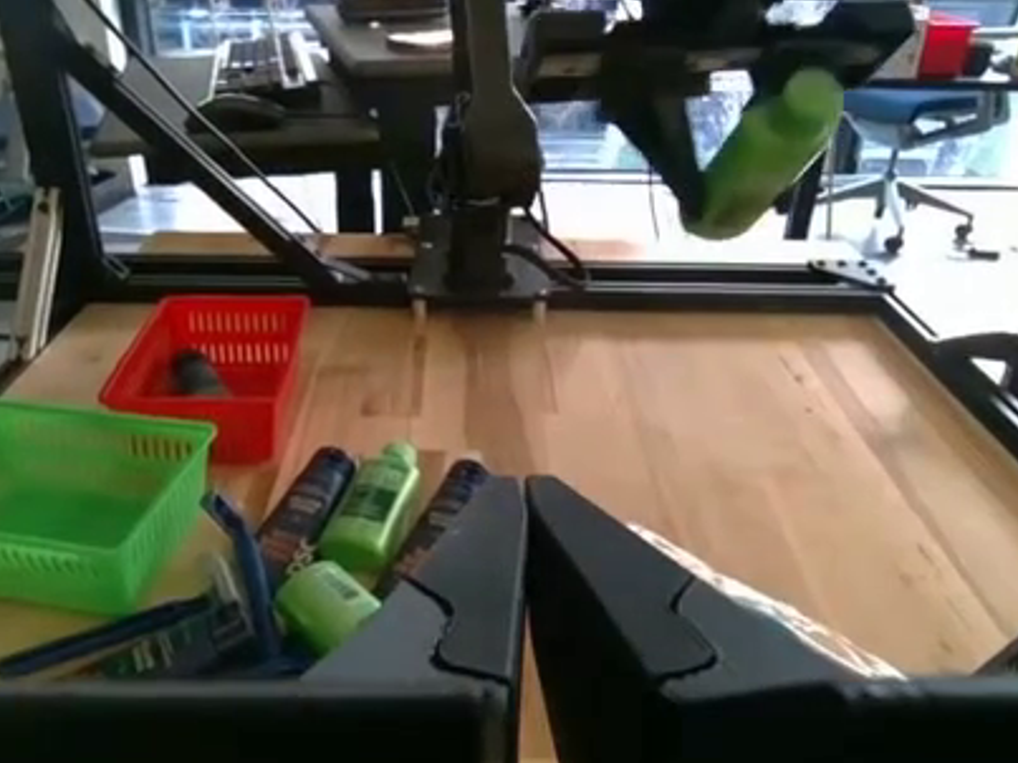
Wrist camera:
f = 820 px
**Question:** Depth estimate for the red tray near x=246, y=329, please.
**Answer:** 63.3 cm

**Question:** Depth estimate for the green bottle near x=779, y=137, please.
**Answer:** 35.3 cm

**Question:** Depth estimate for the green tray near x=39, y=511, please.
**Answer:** 48.8 cm

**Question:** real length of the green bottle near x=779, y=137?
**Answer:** 9.0 cm

